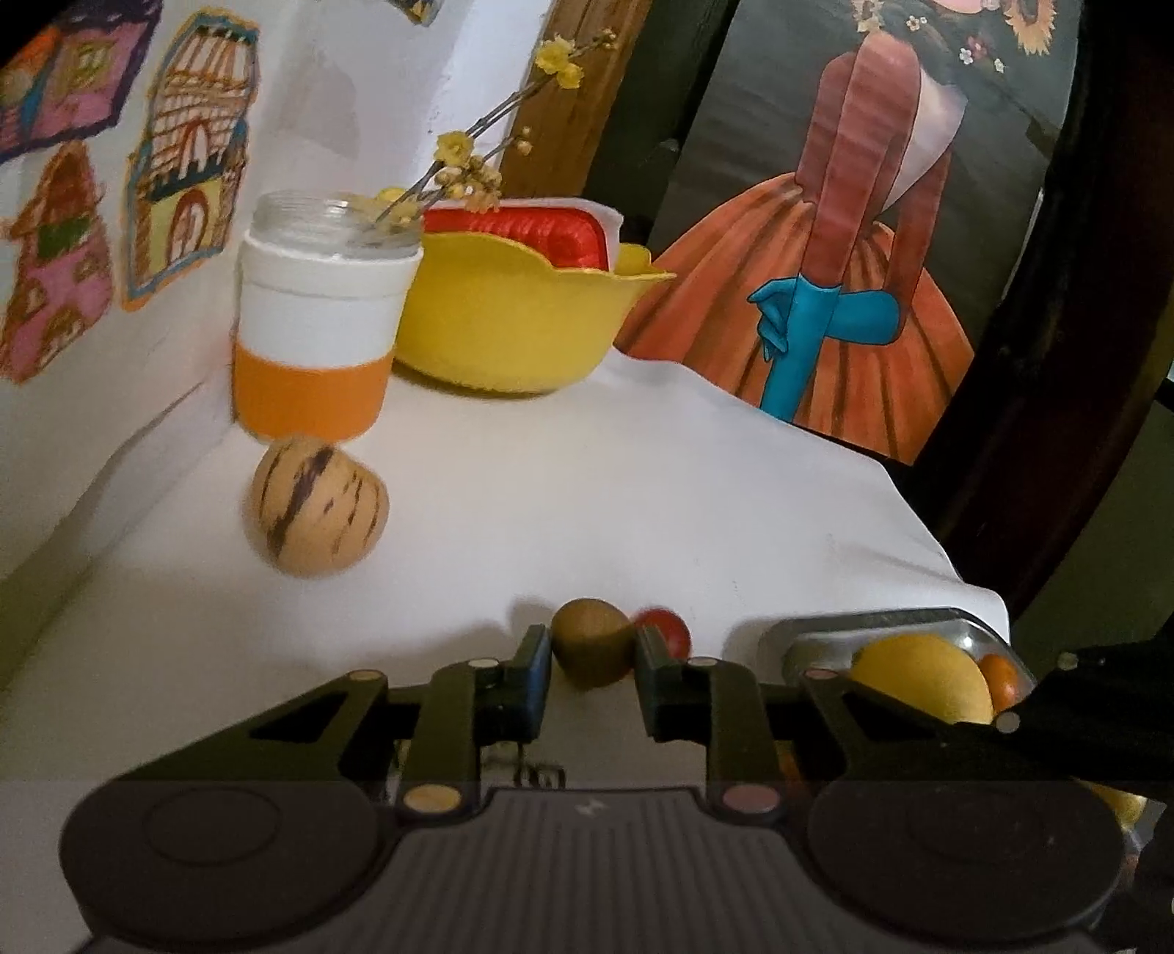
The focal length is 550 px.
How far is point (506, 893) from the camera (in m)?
0.043
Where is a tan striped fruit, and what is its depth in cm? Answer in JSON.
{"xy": [320, 508], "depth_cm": 14.8}
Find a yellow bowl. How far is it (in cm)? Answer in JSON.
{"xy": [491, 316], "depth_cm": 26.7}
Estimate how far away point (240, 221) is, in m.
0.171
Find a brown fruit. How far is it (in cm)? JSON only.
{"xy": [593, 637], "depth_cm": 15.3}
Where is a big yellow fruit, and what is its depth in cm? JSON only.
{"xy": [923, 671], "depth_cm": 15.7}
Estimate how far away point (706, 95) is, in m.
0.518
